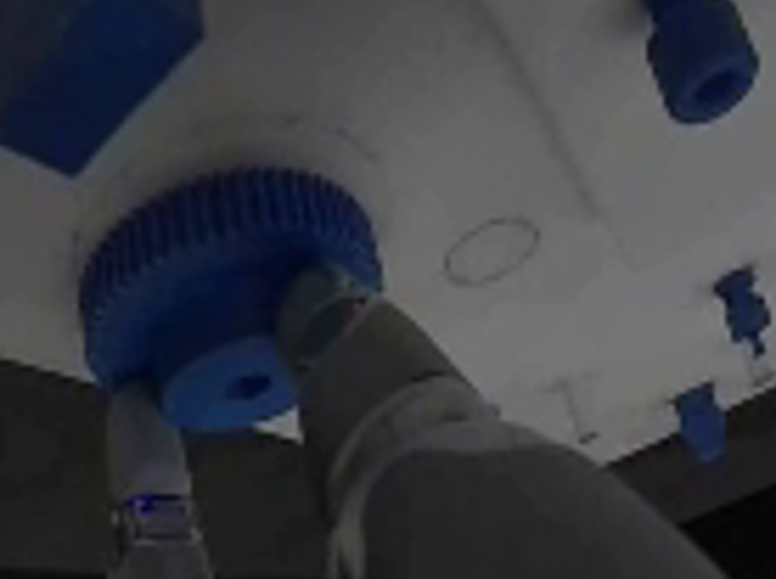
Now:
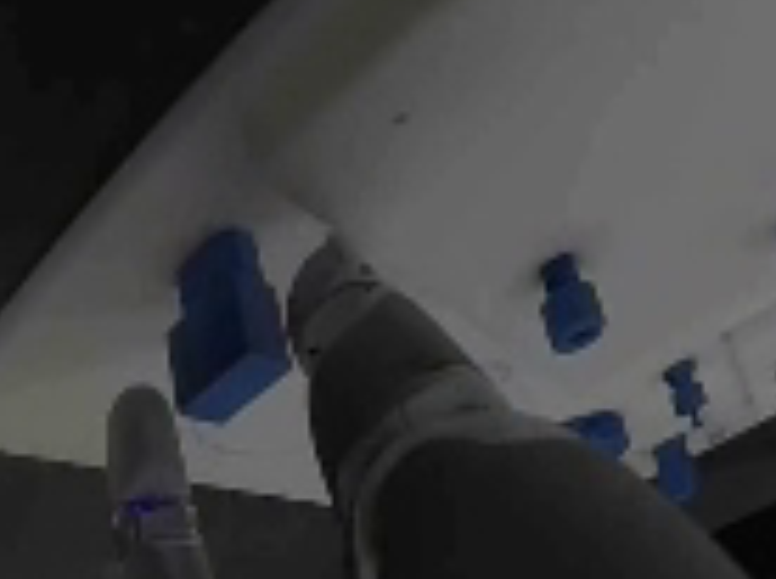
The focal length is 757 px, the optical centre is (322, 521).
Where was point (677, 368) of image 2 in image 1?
[732, 279]
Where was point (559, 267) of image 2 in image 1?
out of view
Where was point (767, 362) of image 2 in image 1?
out of view
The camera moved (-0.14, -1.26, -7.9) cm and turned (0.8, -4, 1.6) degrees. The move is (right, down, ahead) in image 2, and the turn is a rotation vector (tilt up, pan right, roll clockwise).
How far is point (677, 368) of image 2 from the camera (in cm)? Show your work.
Same point in image 1: (732, 279)
Lens distortion: too large to triangulate
Depth ≈ 28.0 cm
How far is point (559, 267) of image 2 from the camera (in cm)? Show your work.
Same point in image 1: out of view, so can't triangulate
Depth ≈ 16.1 cm
